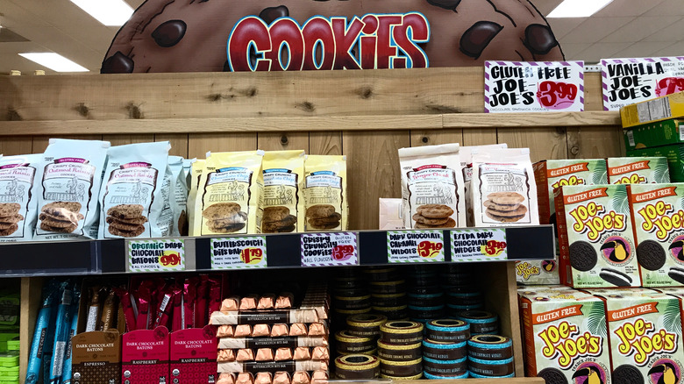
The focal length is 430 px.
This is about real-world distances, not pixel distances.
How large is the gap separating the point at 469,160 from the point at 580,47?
5.82 meters

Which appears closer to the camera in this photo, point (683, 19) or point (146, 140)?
point (146, 140)

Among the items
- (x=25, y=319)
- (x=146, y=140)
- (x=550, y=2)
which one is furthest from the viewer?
(x=550, y=2)

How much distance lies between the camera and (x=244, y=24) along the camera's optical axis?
6.33 ft

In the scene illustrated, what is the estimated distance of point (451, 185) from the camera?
53.9 inches

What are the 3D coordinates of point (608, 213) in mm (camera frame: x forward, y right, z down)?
(1444, 889, 72)

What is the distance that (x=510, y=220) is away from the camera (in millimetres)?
1285

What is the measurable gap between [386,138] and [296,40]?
598 mm

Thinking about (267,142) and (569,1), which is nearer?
(267,142)

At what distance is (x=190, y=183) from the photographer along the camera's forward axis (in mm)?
1538

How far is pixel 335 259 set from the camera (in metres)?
1.11

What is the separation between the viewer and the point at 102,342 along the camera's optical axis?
1.17 meters

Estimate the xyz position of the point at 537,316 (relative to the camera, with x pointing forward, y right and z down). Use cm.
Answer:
(124, 56, 36)

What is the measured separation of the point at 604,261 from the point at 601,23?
5.08 m

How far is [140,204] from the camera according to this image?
4.18 ft

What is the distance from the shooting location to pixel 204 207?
1.30 m

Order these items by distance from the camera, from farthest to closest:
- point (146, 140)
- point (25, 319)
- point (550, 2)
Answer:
1. point (550, 2)
2. point (146, 140)
3. point (25, 319)

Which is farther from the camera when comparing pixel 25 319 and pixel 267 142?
pixel 267 142

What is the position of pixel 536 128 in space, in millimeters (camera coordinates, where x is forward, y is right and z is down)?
(1801, 809, -265)

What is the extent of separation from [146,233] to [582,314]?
50.8 inches

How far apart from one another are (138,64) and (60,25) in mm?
4055

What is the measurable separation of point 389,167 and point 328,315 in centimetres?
72

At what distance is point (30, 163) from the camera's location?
4.45 ft
